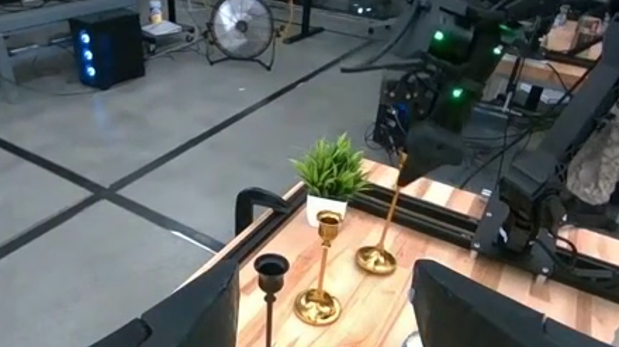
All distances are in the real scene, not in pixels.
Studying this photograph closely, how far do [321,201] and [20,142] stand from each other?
2.776 meters

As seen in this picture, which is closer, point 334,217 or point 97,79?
point 334,217

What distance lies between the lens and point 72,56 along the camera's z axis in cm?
434.6

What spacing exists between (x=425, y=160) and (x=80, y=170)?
254.1 centimetres

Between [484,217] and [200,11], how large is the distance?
5.225 meters

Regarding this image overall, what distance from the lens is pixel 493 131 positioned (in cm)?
328.6

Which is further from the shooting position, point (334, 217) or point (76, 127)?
point (76, 127)

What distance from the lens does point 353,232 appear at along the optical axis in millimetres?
843

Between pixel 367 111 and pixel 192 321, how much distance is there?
3795 mm

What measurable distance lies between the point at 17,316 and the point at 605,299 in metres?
1.864

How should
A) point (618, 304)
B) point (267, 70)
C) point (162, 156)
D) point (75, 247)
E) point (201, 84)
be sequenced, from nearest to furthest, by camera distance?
1. point (618, 304)
2. point (75, 247)
3. point (162, 156)
4. point (201, 84)
5. point (267, 70)

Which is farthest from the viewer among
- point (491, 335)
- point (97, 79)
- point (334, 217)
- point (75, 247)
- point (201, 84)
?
point (201, 84)

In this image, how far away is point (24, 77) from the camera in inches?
148.82

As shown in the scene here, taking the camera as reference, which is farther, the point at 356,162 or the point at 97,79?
the point at 97,79

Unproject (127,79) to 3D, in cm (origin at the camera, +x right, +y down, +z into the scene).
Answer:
(-159.6, -82.2, 396.0)

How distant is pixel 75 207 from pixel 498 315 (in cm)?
254.9

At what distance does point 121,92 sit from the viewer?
3724 mm

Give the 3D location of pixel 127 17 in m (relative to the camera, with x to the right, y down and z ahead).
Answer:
(-1.504, -1.283, 3.756)

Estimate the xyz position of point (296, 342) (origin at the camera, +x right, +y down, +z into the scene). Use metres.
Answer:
(-0.019, 0.233, 0.614)

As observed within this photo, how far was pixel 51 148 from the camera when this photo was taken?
2.818m

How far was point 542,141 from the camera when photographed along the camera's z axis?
0.721 m

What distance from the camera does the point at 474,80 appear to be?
54.3cm

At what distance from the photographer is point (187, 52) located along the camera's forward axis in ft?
15.747
